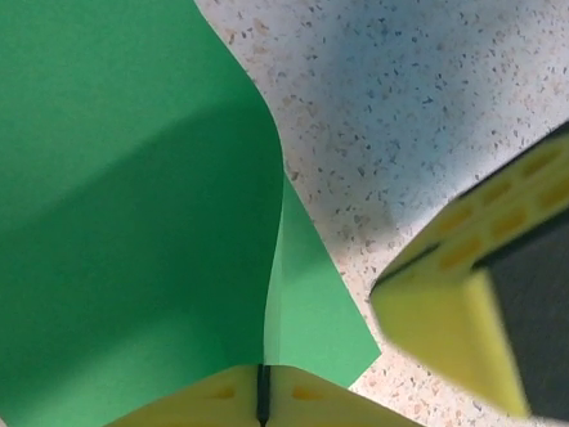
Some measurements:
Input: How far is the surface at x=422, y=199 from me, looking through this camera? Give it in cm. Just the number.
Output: 18.4
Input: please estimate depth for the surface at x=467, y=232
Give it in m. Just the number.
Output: 0.118
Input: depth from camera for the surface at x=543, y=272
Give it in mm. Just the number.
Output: 95
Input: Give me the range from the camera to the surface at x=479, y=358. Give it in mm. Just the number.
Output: 106
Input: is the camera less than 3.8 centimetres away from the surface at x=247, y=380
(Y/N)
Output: N
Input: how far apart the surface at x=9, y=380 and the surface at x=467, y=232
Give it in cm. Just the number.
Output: 11.2
